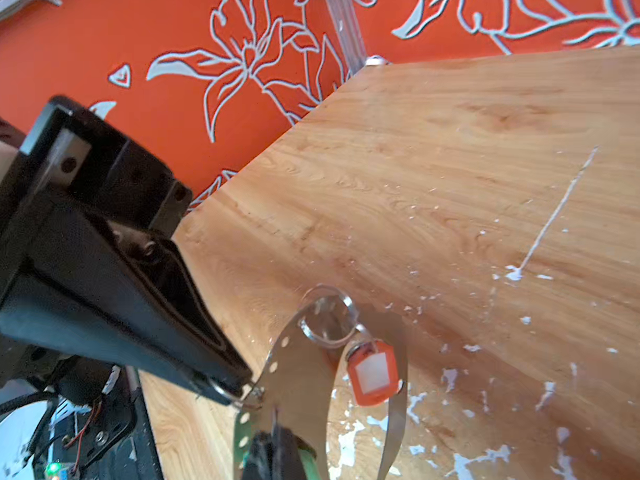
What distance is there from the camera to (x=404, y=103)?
646 millimetres

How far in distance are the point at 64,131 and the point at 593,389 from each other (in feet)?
1.054

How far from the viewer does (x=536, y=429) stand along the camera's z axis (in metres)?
0.244

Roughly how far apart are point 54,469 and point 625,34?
2.827ft

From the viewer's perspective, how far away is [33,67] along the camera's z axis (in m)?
0.539

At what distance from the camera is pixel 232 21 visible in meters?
0.712

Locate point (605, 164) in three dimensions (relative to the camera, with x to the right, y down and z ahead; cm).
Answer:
(26.9, -6.7, 37.8)

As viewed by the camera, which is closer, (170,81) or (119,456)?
(119,456)

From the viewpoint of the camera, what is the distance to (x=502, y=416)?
255 mm

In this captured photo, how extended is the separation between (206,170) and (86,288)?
69.9cm

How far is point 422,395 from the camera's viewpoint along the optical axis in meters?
0.283

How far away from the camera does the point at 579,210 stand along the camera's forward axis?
351mm

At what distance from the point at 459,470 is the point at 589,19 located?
1.918ft

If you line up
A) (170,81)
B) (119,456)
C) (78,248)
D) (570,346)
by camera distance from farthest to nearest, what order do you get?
(170,81) > (119,456) > (570,346) > (78,248)

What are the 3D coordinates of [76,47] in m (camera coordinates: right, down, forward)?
(-0.426, -0.314, 0.568)

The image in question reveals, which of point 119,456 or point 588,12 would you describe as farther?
point 588,12

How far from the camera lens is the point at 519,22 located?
0.603 metres
